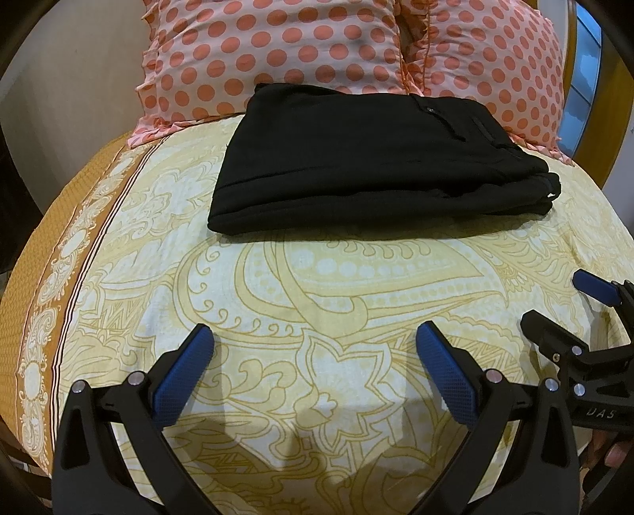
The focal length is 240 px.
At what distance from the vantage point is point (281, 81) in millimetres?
274

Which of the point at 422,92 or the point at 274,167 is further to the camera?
the point at 422,92

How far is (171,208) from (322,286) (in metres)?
0.142

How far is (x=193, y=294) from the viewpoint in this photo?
12.1cm

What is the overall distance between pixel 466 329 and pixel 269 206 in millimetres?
130

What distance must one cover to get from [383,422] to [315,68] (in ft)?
1.257

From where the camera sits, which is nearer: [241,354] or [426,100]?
[241,354]

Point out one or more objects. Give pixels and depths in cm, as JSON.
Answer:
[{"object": "yellow paisley sheet", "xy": [317, 301], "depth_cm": 12.0}, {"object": "black pants", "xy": [369, 163], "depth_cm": 15.2}]

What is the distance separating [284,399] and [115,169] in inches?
14.37

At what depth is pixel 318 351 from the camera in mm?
105

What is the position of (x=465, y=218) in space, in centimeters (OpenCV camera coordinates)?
(11.6, -3.1, 16.2)

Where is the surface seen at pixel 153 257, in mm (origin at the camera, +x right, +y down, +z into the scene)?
(-112, -1, 140)

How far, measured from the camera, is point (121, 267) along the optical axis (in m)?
0.135

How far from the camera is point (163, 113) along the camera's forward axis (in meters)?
0.291

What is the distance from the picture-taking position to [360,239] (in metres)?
0.147

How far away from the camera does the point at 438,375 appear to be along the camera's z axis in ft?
0.258

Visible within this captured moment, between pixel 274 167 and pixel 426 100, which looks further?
pixel 426 100

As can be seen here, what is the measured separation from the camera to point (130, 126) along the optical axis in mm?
376
